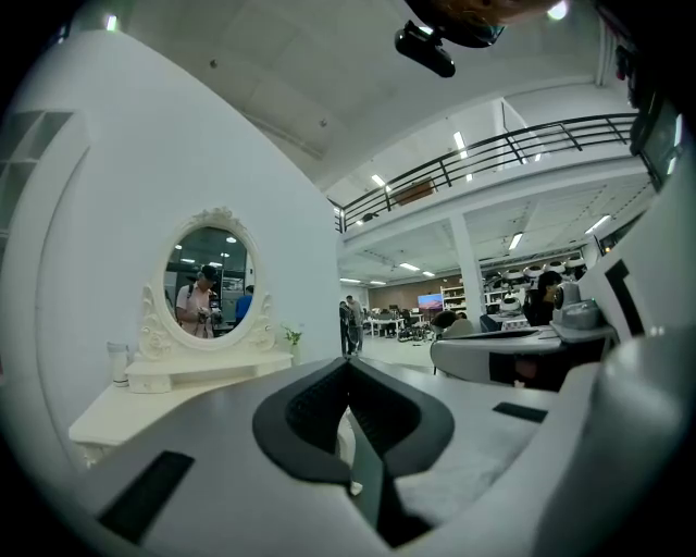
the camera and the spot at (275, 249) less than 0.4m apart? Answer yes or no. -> No
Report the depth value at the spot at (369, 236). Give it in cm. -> 346.1cm
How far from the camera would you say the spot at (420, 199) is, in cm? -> 262.5cm
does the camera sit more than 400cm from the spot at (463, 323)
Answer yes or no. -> No
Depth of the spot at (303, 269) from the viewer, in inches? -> 43.4in
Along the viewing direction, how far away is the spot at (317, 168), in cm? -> 458.2cm
